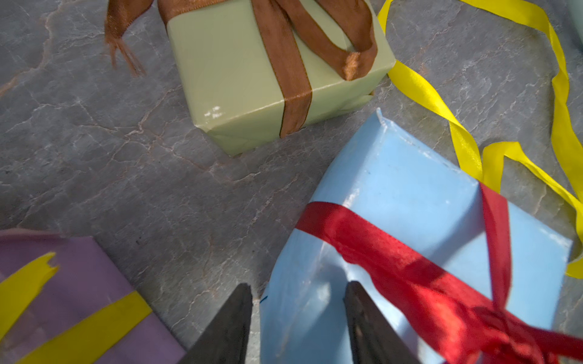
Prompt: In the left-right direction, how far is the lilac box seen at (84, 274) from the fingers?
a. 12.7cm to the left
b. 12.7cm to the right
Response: a. 12.7cm to the left

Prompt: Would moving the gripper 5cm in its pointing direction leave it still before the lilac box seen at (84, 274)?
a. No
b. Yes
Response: a. No

